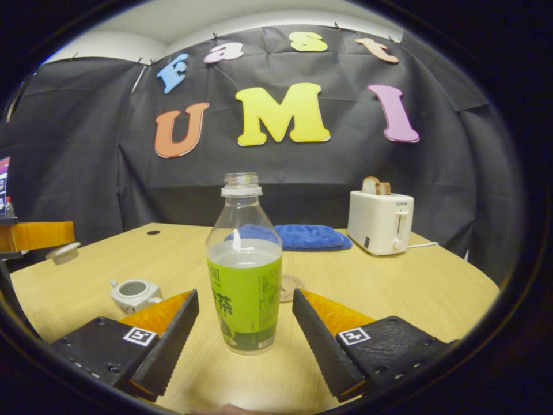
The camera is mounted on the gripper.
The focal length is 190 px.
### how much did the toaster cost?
can't tell from the photo

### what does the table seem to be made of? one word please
wood

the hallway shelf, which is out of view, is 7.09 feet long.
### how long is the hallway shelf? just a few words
7.09 feet

### What's the z-distance of the spot near x=288, y=287 from the camera in millimetres? A rough figure will do. Return JSON.
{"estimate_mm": 303}

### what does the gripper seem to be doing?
it seems to be lining up to grab the bottle between its fingers.

